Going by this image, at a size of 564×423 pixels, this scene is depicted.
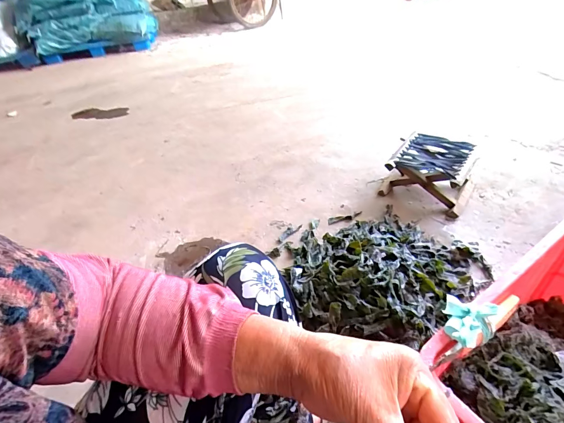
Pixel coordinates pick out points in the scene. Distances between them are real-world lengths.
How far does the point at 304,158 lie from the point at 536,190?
0.810 meters

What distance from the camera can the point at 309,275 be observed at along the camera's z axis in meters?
0.801

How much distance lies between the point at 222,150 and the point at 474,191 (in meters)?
1.000

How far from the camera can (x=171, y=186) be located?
1239mm

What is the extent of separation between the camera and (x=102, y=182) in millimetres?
1347

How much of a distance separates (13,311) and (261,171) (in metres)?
1.108

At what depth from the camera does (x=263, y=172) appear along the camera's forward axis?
1251 mm

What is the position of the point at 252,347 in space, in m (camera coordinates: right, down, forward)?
(-0.021, 0.097, 0.224)

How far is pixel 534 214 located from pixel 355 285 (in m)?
0.688

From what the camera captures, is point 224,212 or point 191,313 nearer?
point 191,313

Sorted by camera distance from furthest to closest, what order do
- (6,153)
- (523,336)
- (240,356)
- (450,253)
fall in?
(6,153), (450,253), (523,336), (240,356)

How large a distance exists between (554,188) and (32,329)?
1.377 m

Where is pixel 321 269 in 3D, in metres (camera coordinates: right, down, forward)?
(0.099, 0.147, 0.790)

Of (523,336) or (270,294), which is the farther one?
(523,336)

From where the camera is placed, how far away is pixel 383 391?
0.185m

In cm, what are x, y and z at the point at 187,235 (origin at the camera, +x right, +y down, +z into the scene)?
(-30.3, 7.7, 100.6)

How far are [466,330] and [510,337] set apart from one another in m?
0.200

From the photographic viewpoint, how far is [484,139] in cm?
135.0

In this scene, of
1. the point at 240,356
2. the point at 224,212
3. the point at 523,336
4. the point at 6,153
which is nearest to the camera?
the point at 240,356

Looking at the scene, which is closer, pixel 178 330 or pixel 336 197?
pixel 178 330

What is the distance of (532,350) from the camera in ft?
1.573

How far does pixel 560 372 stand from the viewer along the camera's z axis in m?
0.469

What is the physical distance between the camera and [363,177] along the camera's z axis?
1.188 meters
